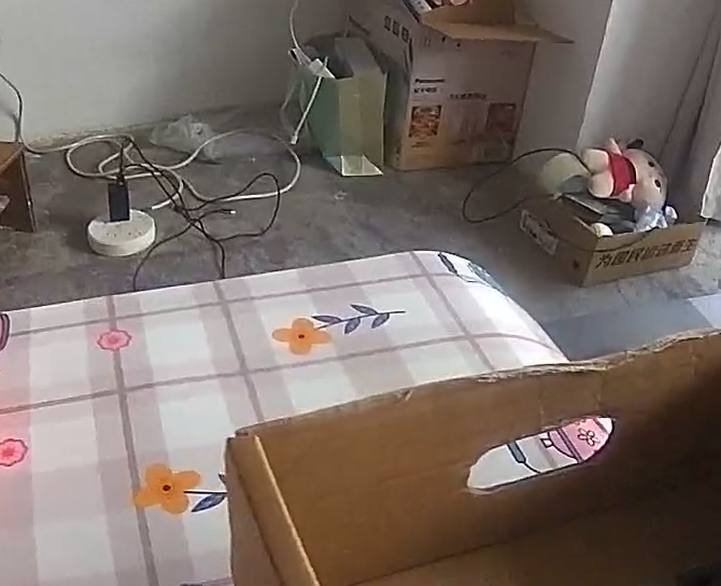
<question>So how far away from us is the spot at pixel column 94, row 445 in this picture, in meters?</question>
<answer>Close to 0.42 meters.</answer>
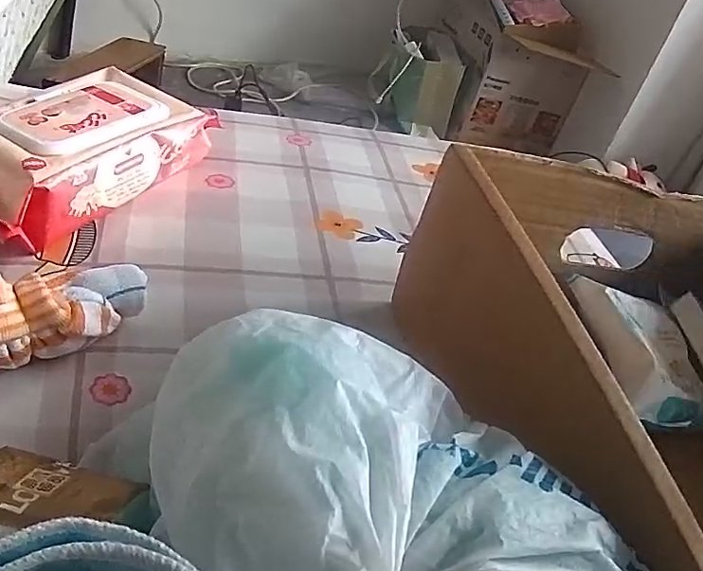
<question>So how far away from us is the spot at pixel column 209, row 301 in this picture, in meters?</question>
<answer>Close to 0.42 meters.</answer>
